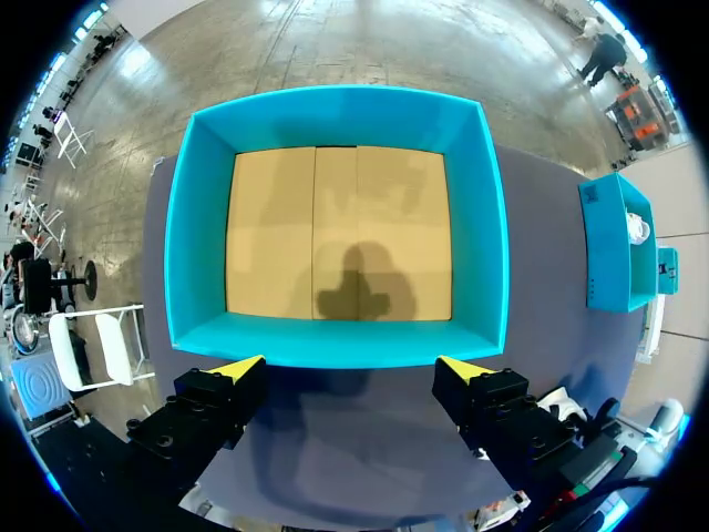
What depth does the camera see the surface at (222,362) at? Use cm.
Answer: That's 33.8 cm.
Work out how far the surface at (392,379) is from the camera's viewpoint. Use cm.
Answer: I'd say 34.3 cm.
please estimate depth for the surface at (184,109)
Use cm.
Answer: Its depth is about 109.0 cm.
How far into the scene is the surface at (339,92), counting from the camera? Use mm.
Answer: 211 mm, roughly.
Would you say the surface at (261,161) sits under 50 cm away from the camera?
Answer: yes
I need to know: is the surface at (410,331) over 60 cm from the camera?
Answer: no
